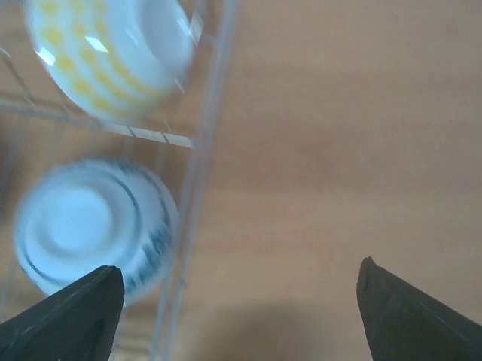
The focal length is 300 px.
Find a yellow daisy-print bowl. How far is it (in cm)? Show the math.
Pixel: (116, 56)
Edges: (42, 62), (190, 62)
Apparent span = 190 - 42 = 148 px
Physical span ~ 9.5 cm
Distance from the camera = focal length * physical span / apparent span = 300 * 9.5 / 148 = 19.3 cm
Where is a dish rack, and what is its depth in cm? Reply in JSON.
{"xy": [47, 133], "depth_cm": 27.7}
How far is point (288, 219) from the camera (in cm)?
28.2
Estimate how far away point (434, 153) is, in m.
0.316
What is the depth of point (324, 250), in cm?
27.8
